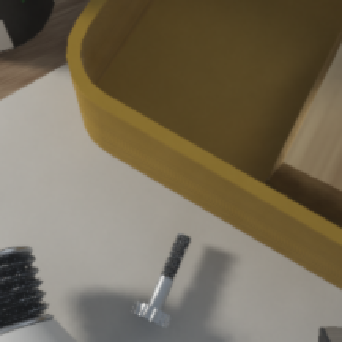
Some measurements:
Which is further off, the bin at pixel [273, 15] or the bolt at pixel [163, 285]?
The bin
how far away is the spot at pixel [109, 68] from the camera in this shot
24.0 centimeters
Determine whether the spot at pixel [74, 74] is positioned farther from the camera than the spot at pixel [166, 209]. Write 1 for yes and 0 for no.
0
